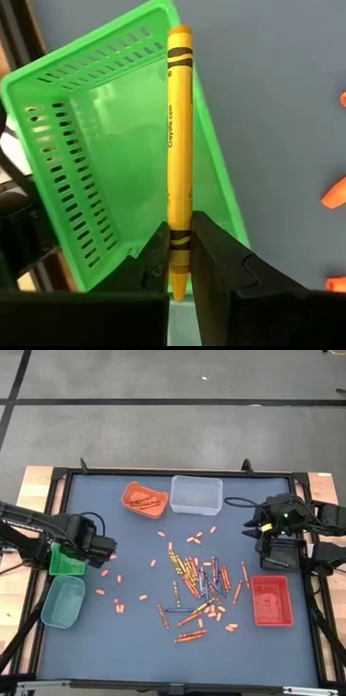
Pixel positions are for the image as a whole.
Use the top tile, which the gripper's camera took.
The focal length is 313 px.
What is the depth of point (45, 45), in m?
0.236
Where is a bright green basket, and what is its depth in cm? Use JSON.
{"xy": [106, 153], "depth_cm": 23.7}
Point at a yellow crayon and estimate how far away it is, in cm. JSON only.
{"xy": [178, 144], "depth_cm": 9.3}
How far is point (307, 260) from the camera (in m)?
0.213
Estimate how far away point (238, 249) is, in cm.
7.8
